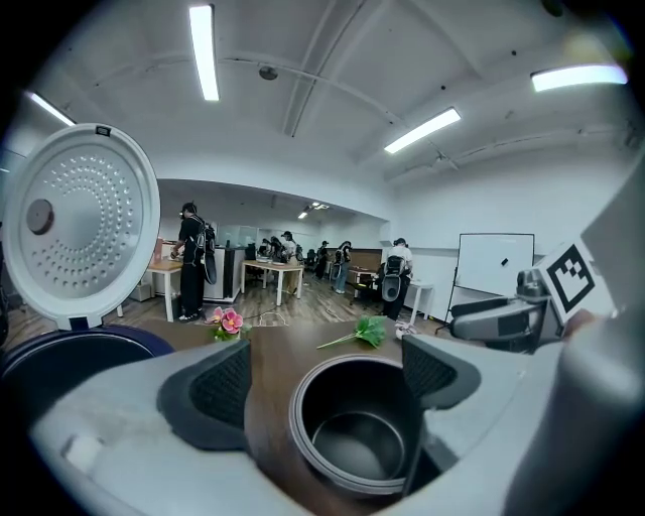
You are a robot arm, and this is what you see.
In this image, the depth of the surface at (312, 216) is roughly 529 centimetres.
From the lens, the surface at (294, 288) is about 364 centimetres away.
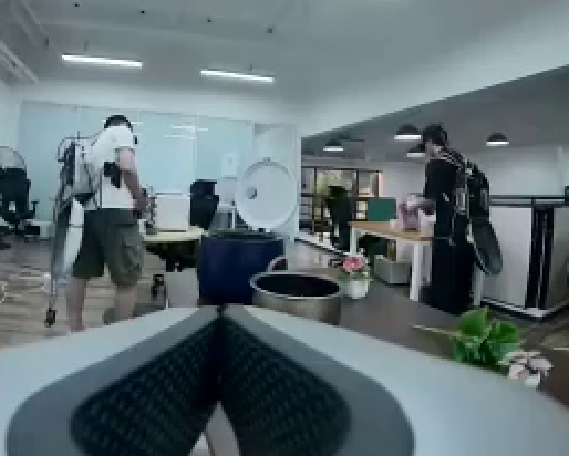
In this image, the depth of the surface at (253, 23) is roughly 455 centimetres.
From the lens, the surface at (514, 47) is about 259 centimetres away.
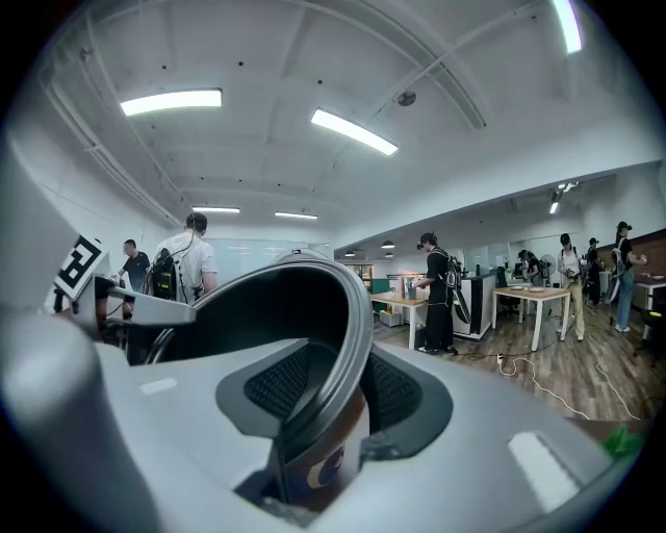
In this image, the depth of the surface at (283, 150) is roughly 274 centimetres.
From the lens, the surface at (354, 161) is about 316 centimetres away.
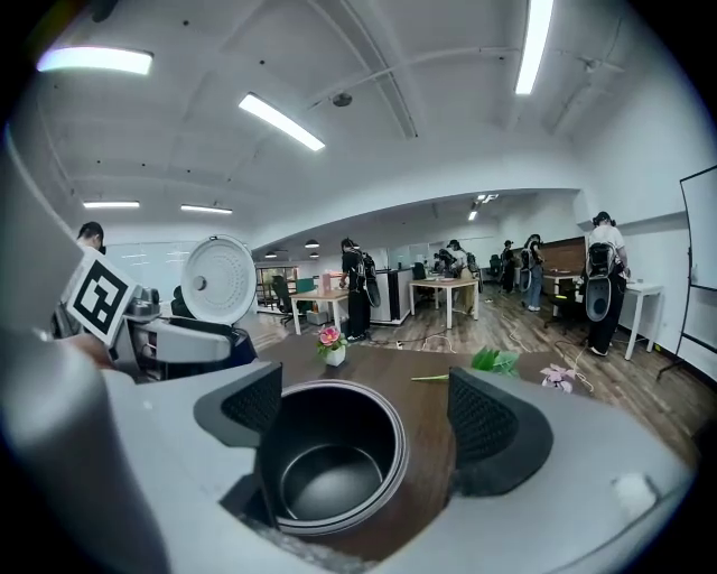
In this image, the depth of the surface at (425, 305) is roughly 408 centimetres.
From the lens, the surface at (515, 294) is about 391 centimetres away.
